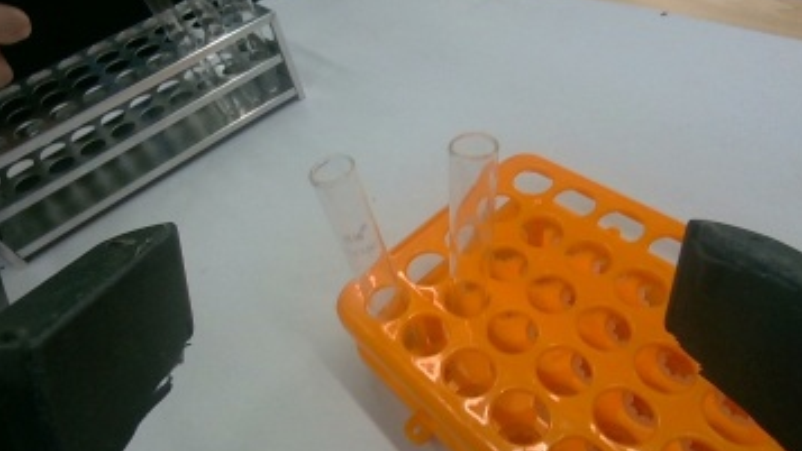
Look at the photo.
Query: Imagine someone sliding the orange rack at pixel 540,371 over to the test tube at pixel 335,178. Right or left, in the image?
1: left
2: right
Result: 1: left
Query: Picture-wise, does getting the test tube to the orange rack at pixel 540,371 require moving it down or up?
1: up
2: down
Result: 2: down
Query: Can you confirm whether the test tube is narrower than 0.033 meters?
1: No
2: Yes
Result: 2: Yes
